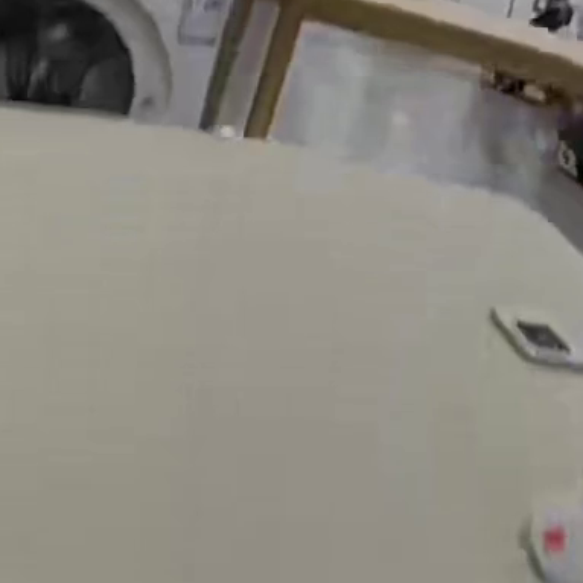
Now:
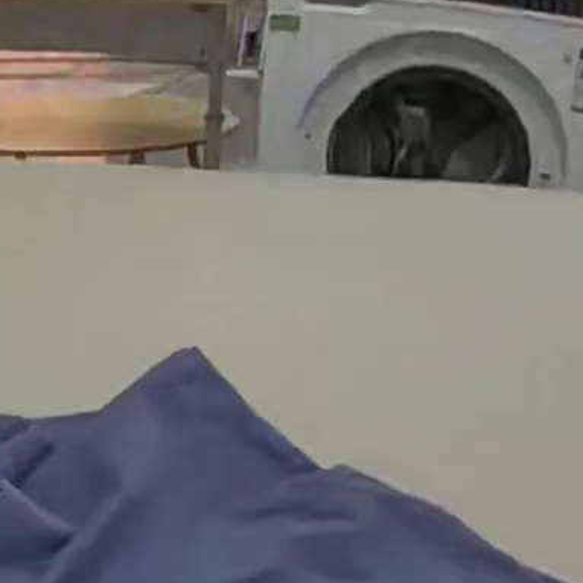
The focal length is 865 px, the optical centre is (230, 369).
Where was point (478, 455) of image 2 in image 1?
out of view
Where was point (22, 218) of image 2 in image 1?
out of view
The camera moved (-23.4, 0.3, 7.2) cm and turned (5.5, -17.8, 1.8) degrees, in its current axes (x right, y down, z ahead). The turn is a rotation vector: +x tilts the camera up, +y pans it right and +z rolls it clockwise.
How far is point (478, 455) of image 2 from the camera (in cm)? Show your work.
In image 1: out of view, so can't triangulate
Depth ≈ 42.1 cm
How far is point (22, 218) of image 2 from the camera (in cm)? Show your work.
In image 1: out of view, so can't triangulate
Depth ≈ 74.0 cm
